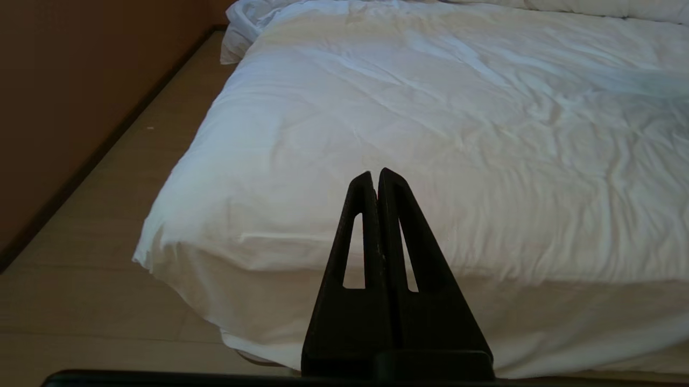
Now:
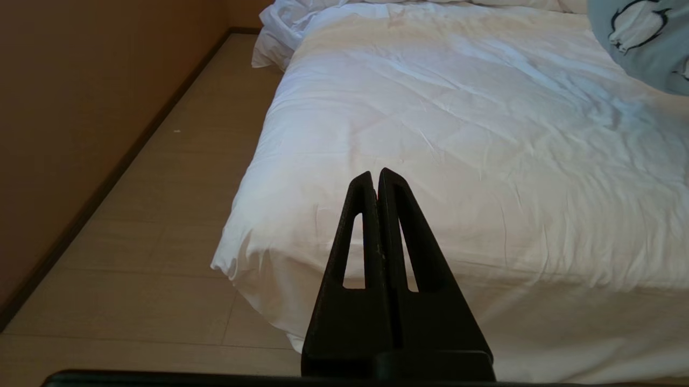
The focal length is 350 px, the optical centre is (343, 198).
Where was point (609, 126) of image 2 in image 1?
[545, 121]
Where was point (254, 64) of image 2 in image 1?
[222, 61]
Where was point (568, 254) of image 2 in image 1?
[478, 247]
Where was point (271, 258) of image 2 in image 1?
[184, 251]
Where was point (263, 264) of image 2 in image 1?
[178, 257]
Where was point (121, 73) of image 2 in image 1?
[90, 69]
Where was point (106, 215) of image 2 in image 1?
[72, 212]
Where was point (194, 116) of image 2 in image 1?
[169, 113]
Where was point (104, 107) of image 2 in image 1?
[71, 103]
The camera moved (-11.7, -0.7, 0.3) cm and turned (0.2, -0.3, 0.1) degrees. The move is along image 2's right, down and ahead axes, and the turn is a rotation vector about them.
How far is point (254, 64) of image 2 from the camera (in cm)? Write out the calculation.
In image 1: (222, 61)
Lens distortion: small
Corrected for the turn = (222, 61) rotated by (-0.2, 0.3, -0.1) degrees = (224, 63)
Parallax in x = 224 - 254 = -30 px
Pixels from centre = 224 - 343 = -119 px
Depth = (focal length * move right - pixels from centre * move ahead) / parallax = (350 * (-11.7) - (-119) * 0.3) / (-30) = (-4095 - (-35.7)) / (-30) = -4059.3 / (-30) = 135.3 cm
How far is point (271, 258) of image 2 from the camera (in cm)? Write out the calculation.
In image 1: (184, 251)
Lens distortion: small
Corrected for the turn = (184, 251) rotated by (-0.2, 0.3, -0.1) degrees = (186, 252)
Parallax in x = 186 - 271 = -85 px
Pixels from centre = 186 - 343 = -157 px
Depth = (focal length * move right - pixels from centre * move ahead) / parallax = (350 * (-11.7) - (-157) * 0.3) / (-85) = (-4095 - (-47.1)) / (-85) = -4047.9 / (-85) = 47.6 cm
